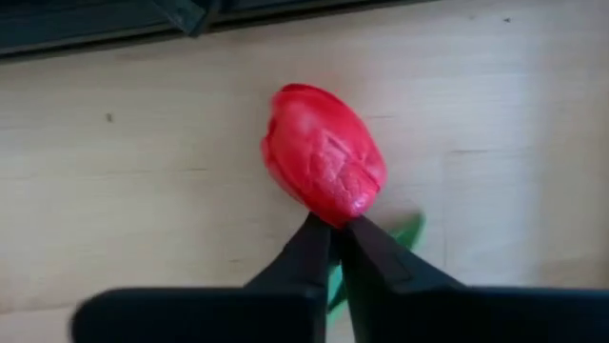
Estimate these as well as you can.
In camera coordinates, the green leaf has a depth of 125 mm.
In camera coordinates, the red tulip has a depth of 95 mm.
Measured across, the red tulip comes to 43 mm.
